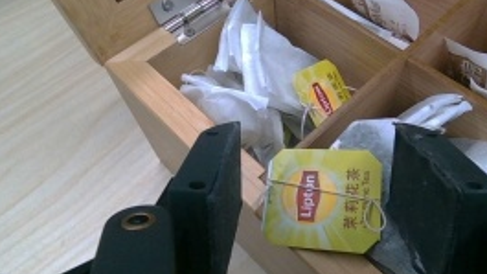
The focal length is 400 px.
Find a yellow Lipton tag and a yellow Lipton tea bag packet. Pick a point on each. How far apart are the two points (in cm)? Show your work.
Yellow Lipton tag: at (318, 83), depth ≈ 15.8 cm
Yellow Lipton tea bag packet: at (324, 214), depth ≈ 10.9 cm
Gap across the image ≈ 4.2 cm
Depth gap = 15.8 − 10.9 = 4.9 cm
Total distance = √(gap across the image² + depth gap²) = √(4.2² + 4.9²) = 6.5 cm
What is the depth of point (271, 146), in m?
0.152
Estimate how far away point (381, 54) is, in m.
0.154
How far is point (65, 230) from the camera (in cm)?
19.5
